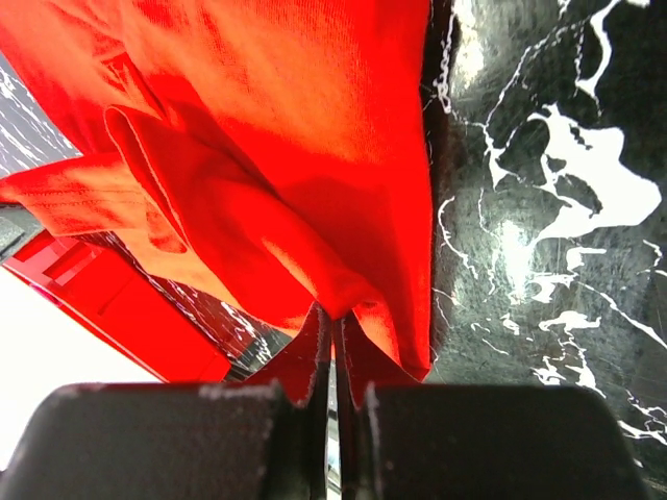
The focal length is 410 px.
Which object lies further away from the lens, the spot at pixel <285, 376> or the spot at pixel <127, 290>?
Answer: spot at pixel <127, 290>
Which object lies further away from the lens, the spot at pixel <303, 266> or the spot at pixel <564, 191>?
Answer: spot at pixel <303, 266>
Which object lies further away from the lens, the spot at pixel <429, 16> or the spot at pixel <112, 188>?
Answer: spot at pixel <112, 188>
